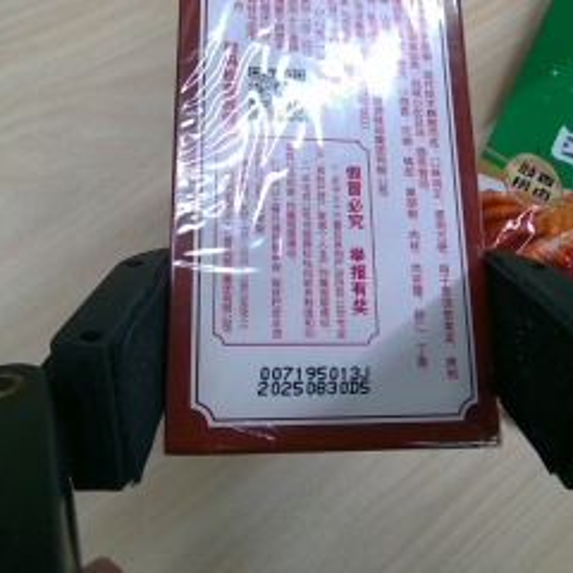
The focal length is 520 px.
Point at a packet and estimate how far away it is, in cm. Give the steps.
Location: (328, 352)
Opposite edges: (173, 226), (478, 226)
Span in pixels = 478 − 173 = 305 px
True span ≈ 5.2 cm
Depth = focal length × true span ÷ span in pixels = 520 × 5.2 ÷ 305 = 8.9 cm
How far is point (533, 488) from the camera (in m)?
0.18
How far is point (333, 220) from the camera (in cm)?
8.6
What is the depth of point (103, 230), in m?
0.17
